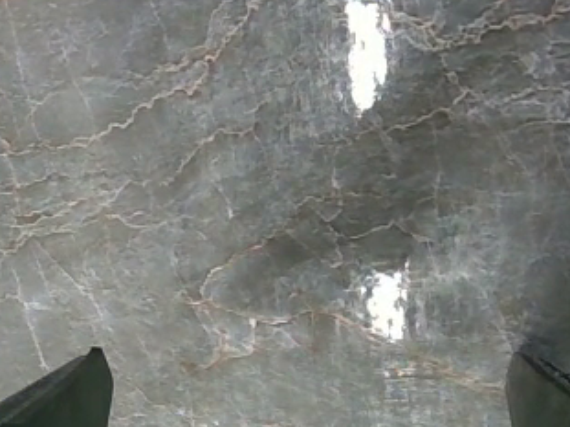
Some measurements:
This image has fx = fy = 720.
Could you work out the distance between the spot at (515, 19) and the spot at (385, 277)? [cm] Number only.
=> 5.9
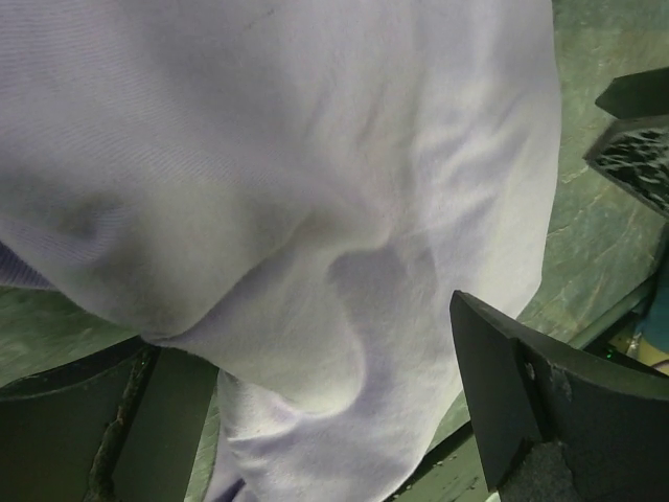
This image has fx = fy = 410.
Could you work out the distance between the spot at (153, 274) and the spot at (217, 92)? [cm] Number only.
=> 4.9
